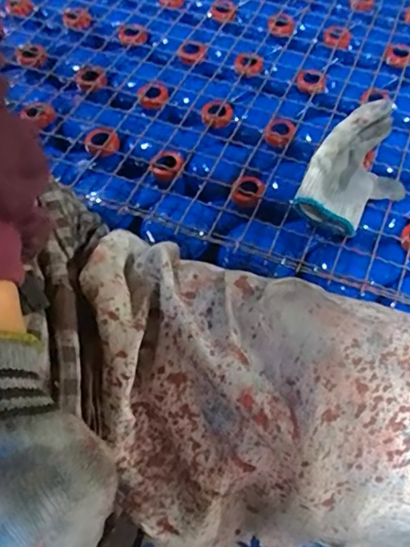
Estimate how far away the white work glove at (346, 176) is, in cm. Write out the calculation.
Edges: (292, 206), (392, 125)
Physical size ≈ 15.2 cm
Size in pixels = √((392 − 292)² + (206 − 125)²) = 129 px
Focal length ≈ 510 px
Depth = focal length × physical size / size in pixels = 510 × 15.2 / 129 = 60.1 cm
